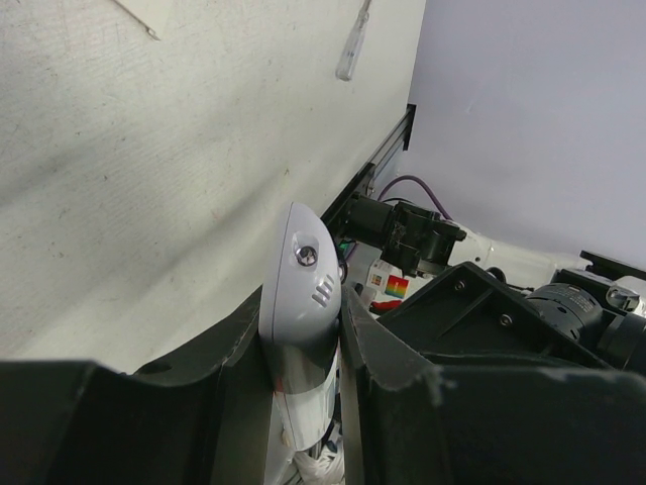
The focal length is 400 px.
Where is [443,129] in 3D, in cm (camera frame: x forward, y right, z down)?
(73.9, 22.9, -21.9)

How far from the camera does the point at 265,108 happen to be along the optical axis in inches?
11.45

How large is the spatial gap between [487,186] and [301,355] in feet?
2.478

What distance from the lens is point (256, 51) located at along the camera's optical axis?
0.846ft

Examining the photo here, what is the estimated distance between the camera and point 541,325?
0.644 ft

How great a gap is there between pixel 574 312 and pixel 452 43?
53.3cm

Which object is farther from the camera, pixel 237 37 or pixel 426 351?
pixel 237 37

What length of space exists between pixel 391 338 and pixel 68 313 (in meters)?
0.170

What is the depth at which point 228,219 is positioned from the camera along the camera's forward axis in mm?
294

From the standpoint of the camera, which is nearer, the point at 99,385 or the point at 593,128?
the point at 99,385

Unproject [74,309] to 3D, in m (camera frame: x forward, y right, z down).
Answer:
(0.192, -0.121, 0.031)

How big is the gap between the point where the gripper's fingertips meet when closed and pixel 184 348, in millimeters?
68

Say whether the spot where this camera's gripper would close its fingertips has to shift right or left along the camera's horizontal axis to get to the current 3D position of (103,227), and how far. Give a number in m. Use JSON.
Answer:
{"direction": "left", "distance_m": 0.101}

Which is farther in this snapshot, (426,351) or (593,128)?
(593,128)

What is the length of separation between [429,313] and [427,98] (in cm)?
60.7

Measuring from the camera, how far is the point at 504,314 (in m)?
0.208

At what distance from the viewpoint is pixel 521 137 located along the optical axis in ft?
2.254

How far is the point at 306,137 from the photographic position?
37.0 centimetres

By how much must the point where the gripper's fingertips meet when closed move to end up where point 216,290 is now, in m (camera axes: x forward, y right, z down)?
(0.163, -0.077, 0.017)

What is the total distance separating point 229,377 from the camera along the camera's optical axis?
7.2cm

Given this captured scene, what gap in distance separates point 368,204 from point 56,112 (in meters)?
0.415

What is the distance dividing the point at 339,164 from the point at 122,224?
12.36 inches

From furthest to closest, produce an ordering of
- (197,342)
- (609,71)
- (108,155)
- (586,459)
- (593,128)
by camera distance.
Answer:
(593,128) → (609,71) → (108,155) → (197,342) → (586,459)

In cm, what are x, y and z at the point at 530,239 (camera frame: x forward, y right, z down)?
(80.0, 42.5, -1.5)

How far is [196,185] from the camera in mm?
247

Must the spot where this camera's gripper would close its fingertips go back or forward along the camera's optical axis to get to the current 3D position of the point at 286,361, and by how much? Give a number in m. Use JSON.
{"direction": "back", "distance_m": 0.040}

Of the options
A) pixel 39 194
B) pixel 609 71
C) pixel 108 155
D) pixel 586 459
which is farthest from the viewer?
pixel 609 71
